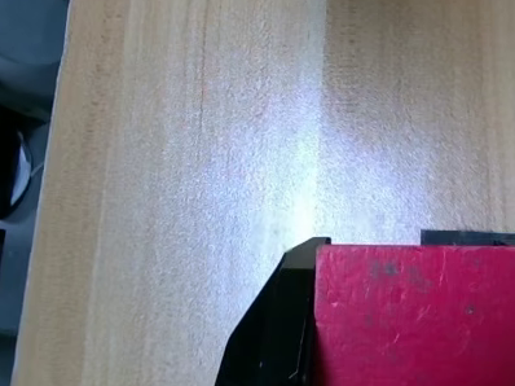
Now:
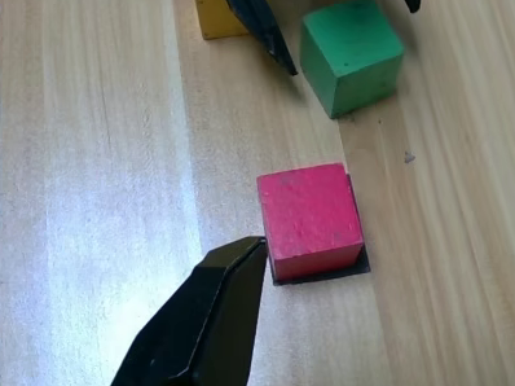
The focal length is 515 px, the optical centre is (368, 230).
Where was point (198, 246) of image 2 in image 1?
hidden
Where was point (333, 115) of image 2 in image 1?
out of view
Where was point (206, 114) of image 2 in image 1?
[356, 85]
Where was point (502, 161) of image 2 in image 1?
out of view
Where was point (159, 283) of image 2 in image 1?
hidden
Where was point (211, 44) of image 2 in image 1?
out of view
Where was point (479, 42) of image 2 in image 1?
out of view
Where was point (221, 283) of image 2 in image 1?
on the gripper
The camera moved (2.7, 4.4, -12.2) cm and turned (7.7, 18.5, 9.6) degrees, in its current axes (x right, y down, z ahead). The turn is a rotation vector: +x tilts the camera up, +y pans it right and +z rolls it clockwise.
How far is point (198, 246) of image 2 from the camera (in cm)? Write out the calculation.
Match in image 1: hidden, so can't triangulate
Estimated depth ≈ 25.0 cm
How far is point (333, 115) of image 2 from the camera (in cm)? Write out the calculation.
Match in image 1: out of view, so can't triangulate
Estimated depth ≈ 28.4 cm
